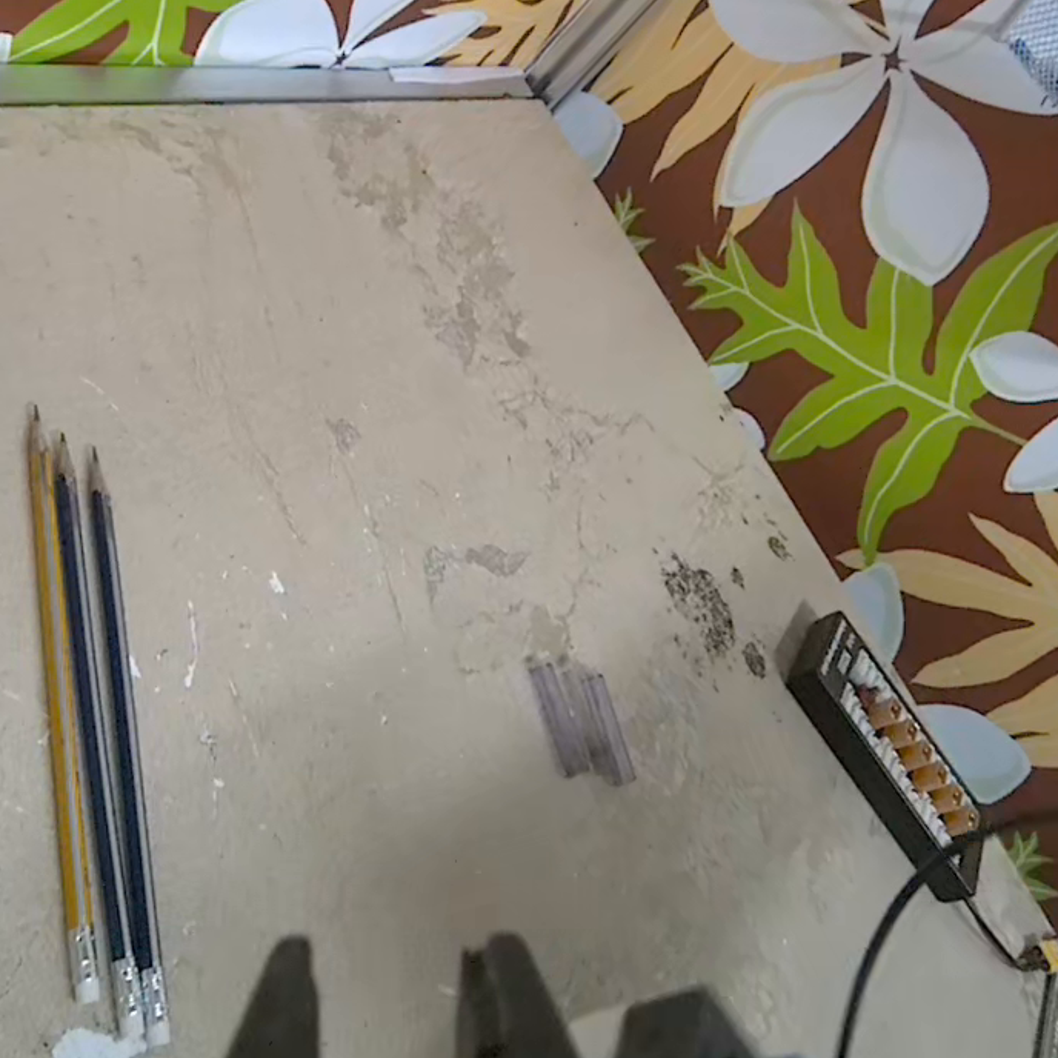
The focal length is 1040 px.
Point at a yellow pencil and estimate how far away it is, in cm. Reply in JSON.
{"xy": [48, 523], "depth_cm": 36.4}
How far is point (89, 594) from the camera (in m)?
0.359
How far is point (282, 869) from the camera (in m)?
0.359
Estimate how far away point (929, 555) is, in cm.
70.8
